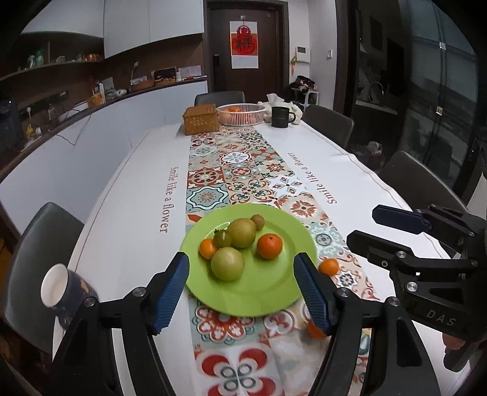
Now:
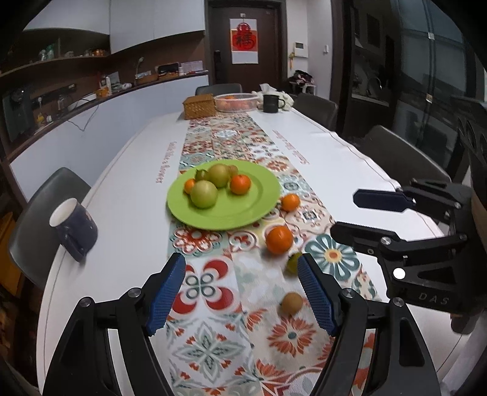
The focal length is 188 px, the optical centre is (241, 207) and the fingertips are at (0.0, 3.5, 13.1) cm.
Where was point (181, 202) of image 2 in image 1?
[199, 272]
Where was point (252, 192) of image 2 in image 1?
[283, 254]
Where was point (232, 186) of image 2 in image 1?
[259, 248]
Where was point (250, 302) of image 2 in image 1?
[293, 388]
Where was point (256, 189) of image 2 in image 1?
[286, 249]
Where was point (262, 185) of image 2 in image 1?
[293, 243]
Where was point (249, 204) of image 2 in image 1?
[282, 273]
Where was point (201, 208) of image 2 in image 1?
[225, 281]
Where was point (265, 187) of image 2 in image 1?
[297, 246]
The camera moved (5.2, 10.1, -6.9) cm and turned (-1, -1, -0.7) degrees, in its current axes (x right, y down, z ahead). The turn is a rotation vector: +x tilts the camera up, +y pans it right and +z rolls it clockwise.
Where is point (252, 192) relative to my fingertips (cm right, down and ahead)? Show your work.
In image 1: (283, 254)
Lens distortion: small
Corrected for the turn = (283, 254) rotated by (1, 1, 0.7) degrees = (286, 251)
Parallax in y = 251 - 192 = 59 px
Pixels from centre = 251 - 207 = 44 px
Depth = (focal length * move down - pixels from centre * move ahead) / parallax = (188 * 10.1 - 44 * (-6.9)) / 59 = (1898.8 - (-303.6)) / 59 = 2202.4 / 59 = 37.3 cm
Right of the camera = (x - centre x) * depth / focal length = (252 - 241) * 37.3 / 188 = 2.2 cm
Down from the camera = (y - centre y) * depth / focal length = (192 - 207) * 37.3 / 188 = -3.0 cm
From the fingertips = (right, down, depth) - fingertips = (2.2, -3.0, 37.3) - (0.0, 3.5, 13.1) = (2.2, -6.5, 24.2) cm
Between the fingers? no
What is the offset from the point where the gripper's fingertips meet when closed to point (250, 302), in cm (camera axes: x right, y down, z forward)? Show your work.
In image 1: (293, 388)
Lens distortion: too large to triangulate
Depth: about 21.2 cm
Right of the camera: about 1.1 cm
Down from the camera: about 11.8 cm
From the fingertips = (right, down, depth) - fingertips = (1.1, 11.8, 21.2) - (0.0, 3.5, 13.1) = (1.1, 8.3, 8.1) cm
Between the fingers? no
